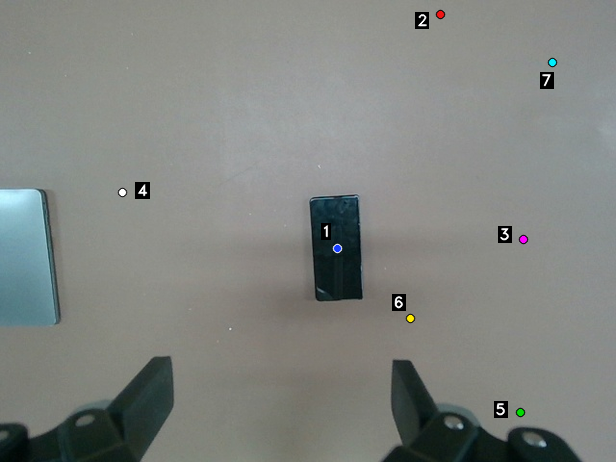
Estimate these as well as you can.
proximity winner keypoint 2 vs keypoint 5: keypoint 2
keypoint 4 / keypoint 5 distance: 71.0 centimeters
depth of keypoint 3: 55.3 centimeters
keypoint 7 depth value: 51.6 centimeters
